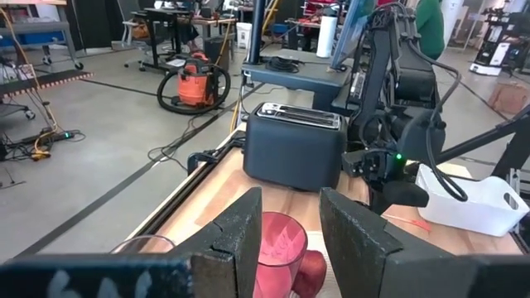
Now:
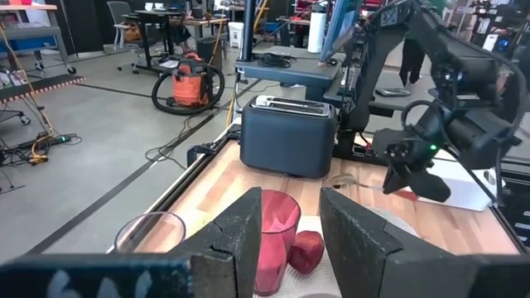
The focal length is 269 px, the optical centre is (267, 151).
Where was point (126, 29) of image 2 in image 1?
[134, 26]
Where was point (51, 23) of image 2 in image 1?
[60, 18]
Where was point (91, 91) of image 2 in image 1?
[97, 87]
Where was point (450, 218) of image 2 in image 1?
[468, 244]
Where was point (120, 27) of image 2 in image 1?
[128, 24]
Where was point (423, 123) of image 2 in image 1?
moved
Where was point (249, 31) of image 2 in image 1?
[257, 32]
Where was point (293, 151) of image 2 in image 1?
[299, 163]
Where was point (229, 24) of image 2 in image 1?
[237, 24]
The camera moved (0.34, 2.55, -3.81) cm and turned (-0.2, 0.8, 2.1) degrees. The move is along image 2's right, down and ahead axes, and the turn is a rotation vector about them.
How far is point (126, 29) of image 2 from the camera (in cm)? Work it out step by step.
Match in image 1: (134, 26)
Lens distortion: small
Without the rotation = (134, 26) rotated by (0.2, -0.8, -2.1) degrees = (125, 29)
Disparity in x = 125 - 126 = -1 px, too small to triangulate
Estimated depth ≈ 438.0 cm
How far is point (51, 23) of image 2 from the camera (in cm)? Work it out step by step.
Match in image 1: (60, 18)
Lens distortion: small
Without the rotation = (60, 18) rotated by (0.2, -0.8, -2.1) degrees = (49, 23)
Disparity in x = 49 - 51 = -2 px, too small to triangulate
Estimated depth ≈ 399.0 cm
